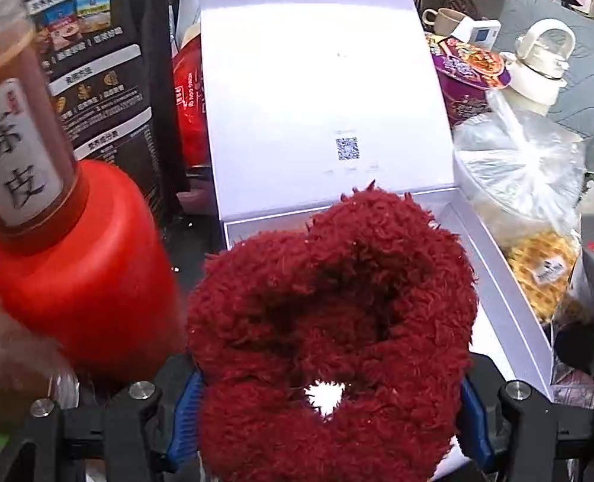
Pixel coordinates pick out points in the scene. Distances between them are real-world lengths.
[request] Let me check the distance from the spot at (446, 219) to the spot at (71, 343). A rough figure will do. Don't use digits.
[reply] thirty-four centimetres
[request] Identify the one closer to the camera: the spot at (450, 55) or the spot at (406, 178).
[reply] the spot at (406, 178)
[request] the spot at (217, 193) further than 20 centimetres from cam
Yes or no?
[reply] yes
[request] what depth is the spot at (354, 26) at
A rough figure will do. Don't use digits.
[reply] thirty centimetres
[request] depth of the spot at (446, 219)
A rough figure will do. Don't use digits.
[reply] thirty-five centimetres
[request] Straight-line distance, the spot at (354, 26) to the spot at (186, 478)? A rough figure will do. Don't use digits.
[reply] forty-one centimetres
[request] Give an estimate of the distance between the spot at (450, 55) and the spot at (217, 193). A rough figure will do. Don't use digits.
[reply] thirty-six centimetres
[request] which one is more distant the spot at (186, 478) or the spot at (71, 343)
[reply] the spot at (186, 478)
